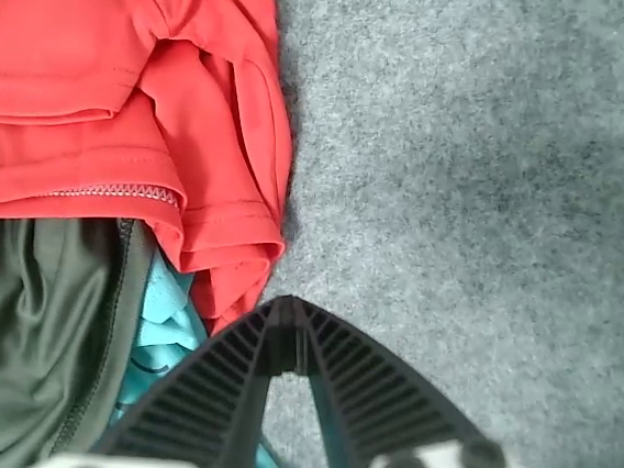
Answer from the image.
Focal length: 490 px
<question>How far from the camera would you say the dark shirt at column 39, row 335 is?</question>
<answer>Roughly 20.8 cm.</answer>
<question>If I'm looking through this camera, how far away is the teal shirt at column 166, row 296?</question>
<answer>Roughly 20.2 cm.</answer>
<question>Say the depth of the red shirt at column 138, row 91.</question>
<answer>Roughly 20.5 cm.</answer>
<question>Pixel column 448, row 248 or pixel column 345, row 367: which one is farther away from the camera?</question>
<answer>Pixel column 448, row 248.</answer>
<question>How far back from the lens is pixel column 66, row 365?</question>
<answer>Roughly 19.8 cm.</answer>
